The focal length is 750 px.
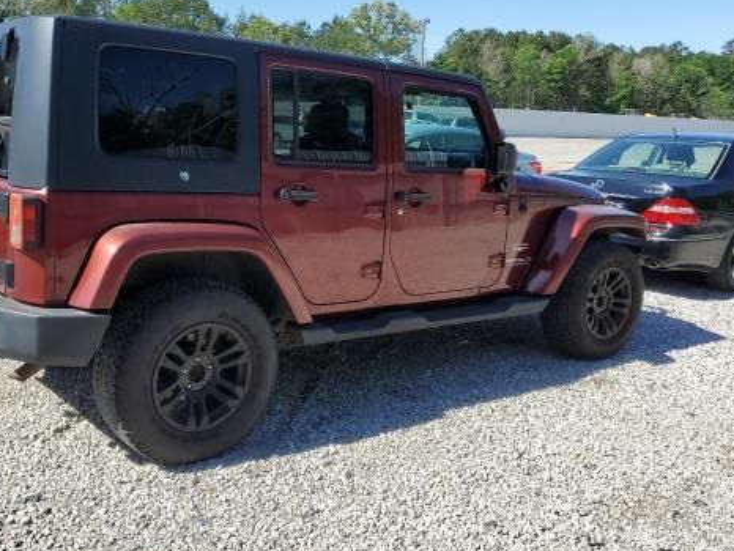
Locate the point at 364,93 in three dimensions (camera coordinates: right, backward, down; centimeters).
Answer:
(-1, -413, -100)

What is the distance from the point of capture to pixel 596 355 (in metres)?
5.42

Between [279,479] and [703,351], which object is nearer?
[279,479]

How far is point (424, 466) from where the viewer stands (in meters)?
3.67

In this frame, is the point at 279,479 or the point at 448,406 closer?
the point at 279,479

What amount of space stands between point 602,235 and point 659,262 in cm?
198

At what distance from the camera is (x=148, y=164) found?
3.30 m

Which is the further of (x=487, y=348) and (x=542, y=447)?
(x=487, y=348)

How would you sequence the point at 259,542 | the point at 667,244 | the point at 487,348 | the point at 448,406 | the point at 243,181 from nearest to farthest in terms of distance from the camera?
the point at 259,542 < the point at 243,181 < the point at 448,406 < the point at 487,348 < the point at 667,244

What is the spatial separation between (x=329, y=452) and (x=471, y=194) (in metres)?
1.84

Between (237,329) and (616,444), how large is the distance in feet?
6.93

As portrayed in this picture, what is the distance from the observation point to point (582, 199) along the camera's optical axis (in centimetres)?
540

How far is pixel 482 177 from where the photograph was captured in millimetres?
4685

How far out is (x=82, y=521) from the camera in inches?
117

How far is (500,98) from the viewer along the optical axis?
77527 mm

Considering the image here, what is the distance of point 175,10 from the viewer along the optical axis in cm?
6057

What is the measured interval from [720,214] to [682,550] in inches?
200

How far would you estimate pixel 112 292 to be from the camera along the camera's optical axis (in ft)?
10.3

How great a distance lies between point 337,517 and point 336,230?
1492 millimetres

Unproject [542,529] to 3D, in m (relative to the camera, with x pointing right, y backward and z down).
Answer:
(0.73, -3.21, 1.06)

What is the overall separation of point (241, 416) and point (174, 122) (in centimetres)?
144

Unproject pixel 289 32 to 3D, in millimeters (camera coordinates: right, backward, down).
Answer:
(-7387, -70422, -23016)

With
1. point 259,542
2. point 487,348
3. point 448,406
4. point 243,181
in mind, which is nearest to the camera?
point 259,542
